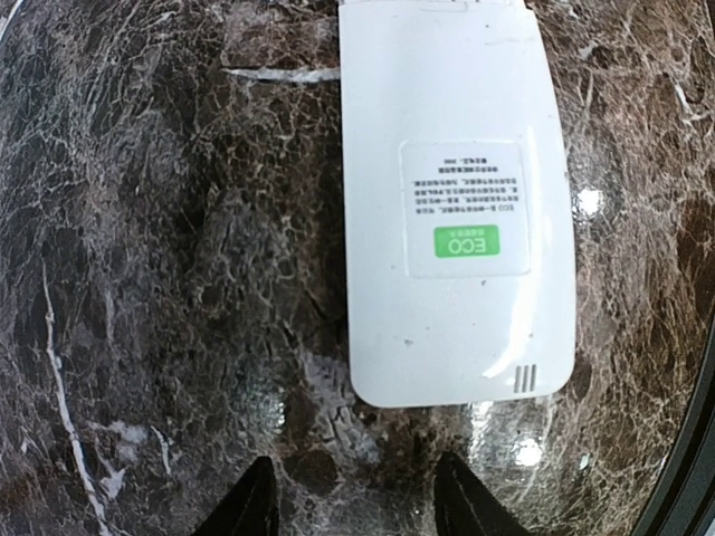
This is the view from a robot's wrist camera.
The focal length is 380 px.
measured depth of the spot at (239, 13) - 4.1 in.
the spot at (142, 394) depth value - 4.3 in.
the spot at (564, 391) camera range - 3.9 in.
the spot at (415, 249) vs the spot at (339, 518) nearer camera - The spot at (415, 249).
